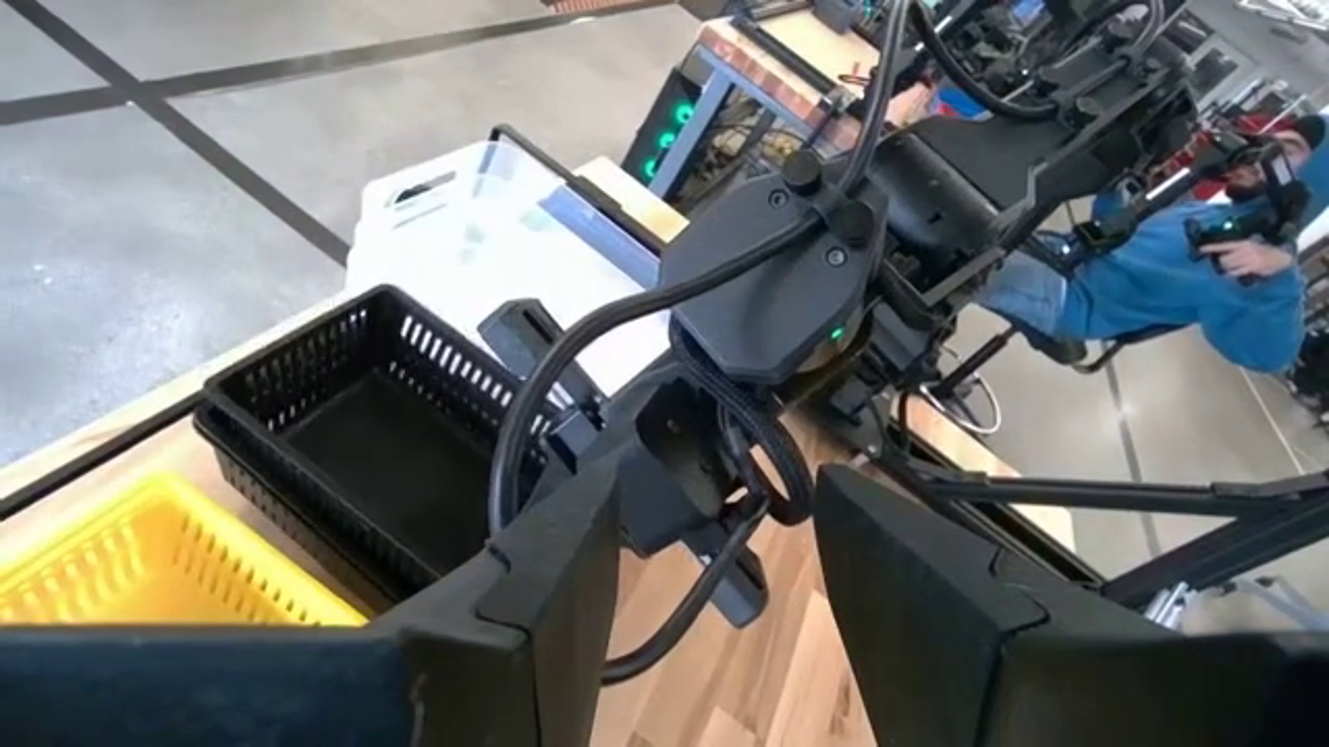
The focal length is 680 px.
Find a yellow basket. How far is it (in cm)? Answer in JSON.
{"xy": [158, 561], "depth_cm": 30.9}
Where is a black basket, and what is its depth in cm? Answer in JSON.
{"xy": [347, 422], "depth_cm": 43.8}
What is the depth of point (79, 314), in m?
1.257
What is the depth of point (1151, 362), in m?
4.208
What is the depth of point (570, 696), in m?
0.069
